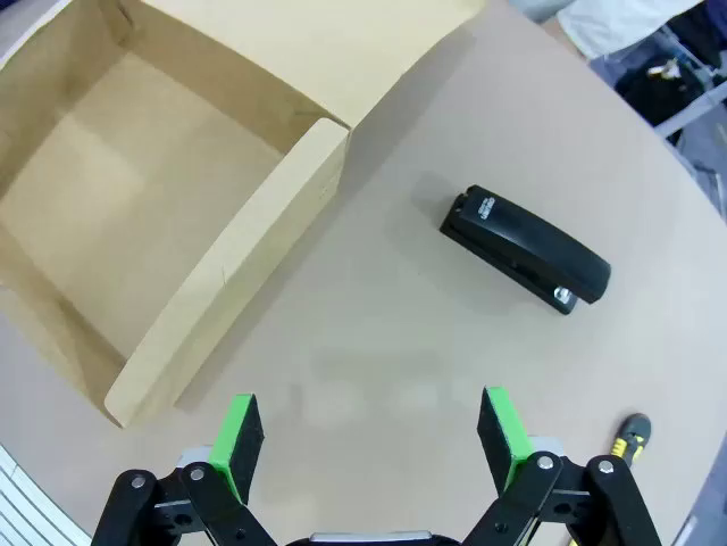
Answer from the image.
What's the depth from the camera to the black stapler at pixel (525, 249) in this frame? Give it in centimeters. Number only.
24.3
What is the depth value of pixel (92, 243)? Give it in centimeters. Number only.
24.2
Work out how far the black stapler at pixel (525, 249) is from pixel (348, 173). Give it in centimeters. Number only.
12.9
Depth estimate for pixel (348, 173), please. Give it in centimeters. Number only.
27.8
